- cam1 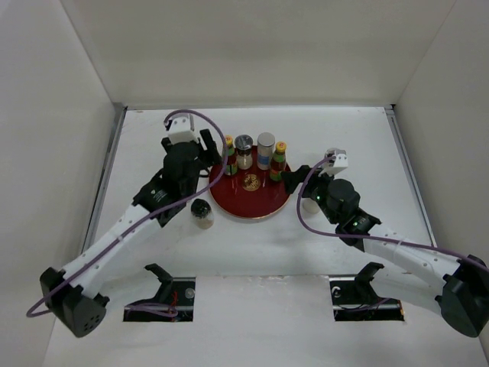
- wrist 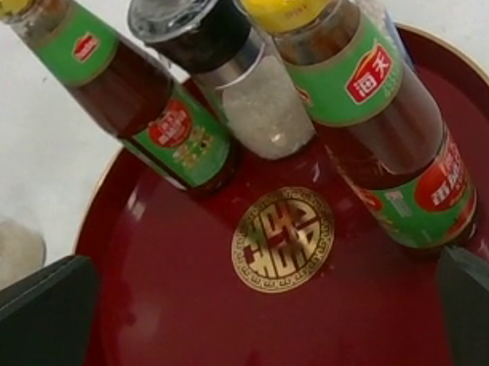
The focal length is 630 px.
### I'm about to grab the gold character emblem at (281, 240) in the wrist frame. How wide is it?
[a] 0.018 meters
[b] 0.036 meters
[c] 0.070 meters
c

